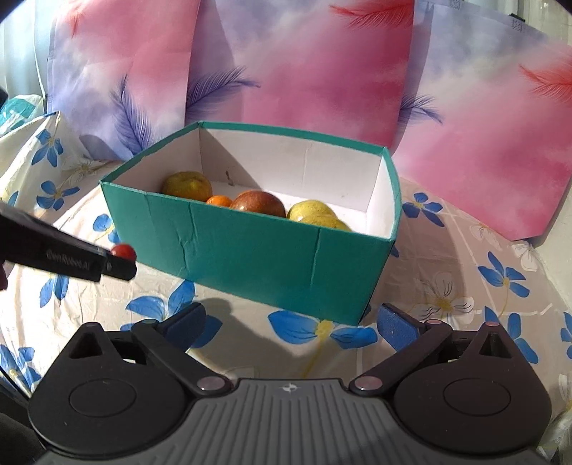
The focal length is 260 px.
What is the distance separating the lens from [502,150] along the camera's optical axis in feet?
1.09

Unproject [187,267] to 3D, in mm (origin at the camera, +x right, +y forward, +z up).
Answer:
(-102, 254, -25)

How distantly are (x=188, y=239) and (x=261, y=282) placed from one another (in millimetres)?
75

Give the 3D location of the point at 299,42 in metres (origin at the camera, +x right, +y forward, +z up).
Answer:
(0.017, 0.371, 0.348)

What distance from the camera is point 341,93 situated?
0.42 meters

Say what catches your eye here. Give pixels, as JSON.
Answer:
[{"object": "tomato", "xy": [123, 250]}]

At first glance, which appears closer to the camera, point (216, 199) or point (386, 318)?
point (386, 318)

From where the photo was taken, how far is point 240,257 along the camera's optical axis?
0.22 meters

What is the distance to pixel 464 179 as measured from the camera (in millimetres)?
405

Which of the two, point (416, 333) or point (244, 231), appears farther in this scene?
point (244, 231)

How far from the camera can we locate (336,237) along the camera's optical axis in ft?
0.60

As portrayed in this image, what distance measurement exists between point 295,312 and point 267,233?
97 millimetres

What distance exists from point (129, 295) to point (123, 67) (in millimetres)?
447

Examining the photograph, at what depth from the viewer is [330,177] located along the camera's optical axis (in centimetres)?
37.2

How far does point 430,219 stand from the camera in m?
0.40

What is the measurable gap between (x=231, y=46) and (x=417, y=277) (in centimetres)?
48.5

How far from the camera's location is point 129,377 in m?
0.05

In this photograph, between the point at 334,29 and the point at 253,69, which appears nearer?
the point at 334,29
